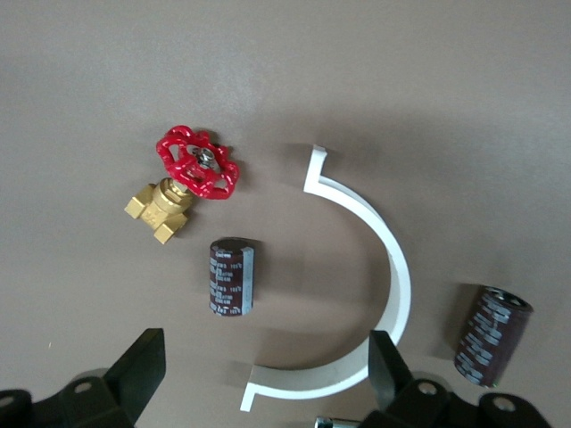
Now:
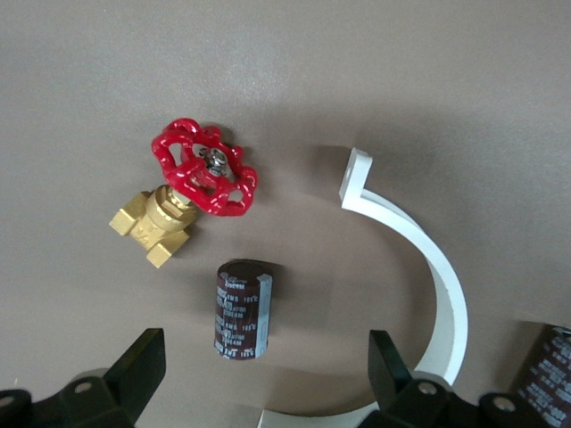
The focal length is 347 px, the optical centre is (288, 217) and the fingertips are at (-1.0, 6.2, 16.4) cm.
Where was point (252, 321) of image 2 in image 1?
[238, 284]
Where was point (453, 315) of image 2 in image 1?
[397, 277]
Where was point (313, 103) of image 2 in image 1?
[282, 110]
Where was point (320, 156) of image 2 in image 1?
[290, 152]
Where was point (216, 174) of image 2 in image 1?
[205, 167]
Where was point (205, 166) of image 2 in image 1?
[197, 161]
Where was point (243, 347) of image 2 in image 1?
[231, 305]
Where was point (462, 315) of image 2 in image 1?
[405, 278]
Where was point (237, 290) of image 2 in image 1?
[225, 258]
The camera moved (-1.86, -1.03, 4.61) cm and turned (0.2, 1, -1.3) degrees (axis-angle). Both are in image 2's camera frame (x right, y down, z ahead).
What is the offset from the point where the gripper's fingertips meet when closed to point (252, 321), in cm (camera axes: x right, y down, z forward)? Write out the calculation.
In image 1: (238, 284)
Lens distortion: small
Corrected for the turn = (238, 284) rotated by (-0.2, -1, 1.3) degrees = (230, 284)
Shift in y = 284 - 321 = -37 px
Pixels from centre = 284 - 217 = 67 px
Depth = (focal length * move down - pixels from centre * move ahead) / shift = (347 * (-1.03) - 67 * 4.61) / (-37) = (-357.41 - 308.87) / (-37) = -666.28 / (-37) = 18.0 cm
Right of the camera = (x - centre x) * depth / focal length = (252 - 288) * 18.0 / 347 = -1.9 cm
Down from the camera = (y - centre y) * depth / focal length = (321 - 217) * 18.0 / 347 = 5.4 cm
Offset = (right, down, depth) - fingertips = (-1.9, 5.4, 18.0) - (-1.0, 6.2, 16.4) = (-0.9, -0.8, 1.6) cm
Between the fingers? no
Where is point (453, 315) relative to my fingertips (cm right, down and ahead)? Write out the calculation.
In image 1: (397, 277)
Lens distortion: small
Corrected for the turn = (397, 277) rotated by (-0.2, -1, 1.3) degrees = (389, 280)
Shift in x = 389 - 453 = -64 px
Pixels from centre = 389 - 288 = 101 px
Depth = (focal length * move right - pixels from centre * move ahead) / shift = (347 * (-1.86) - 101 * 4.61) / (-64) = (-645.42 - 465.61) / (-64) = -1111.03 / (-64) = 17.4 cm
Right of the camera = (x - centre x) * depth / focal length = (453 - 288) * 17.4 / 347 = 8.3 cm
Down from the camera = (y - centre y) * depth / focal length = (315 - 217) * 17.4 / 347 = 4.9 cm
Offset = (right, down, depth) - fingertips = (8.3, 4.9, 17.4) - (-1.0, 6.2, 16.4) = (9.3, -1.3, 1.0) cm
Between the fingers? no
